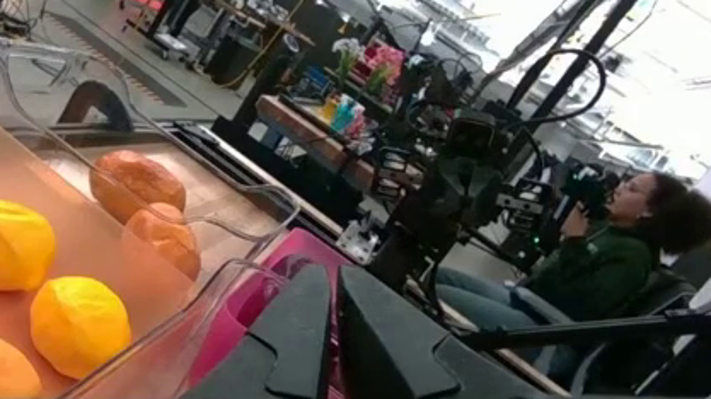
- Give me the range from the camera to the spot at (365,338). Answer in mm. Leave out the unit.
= 81
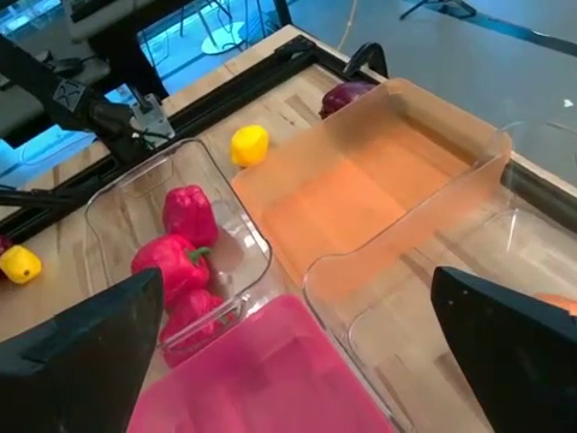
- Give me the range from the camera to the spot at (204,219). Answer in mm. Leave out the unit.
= 470
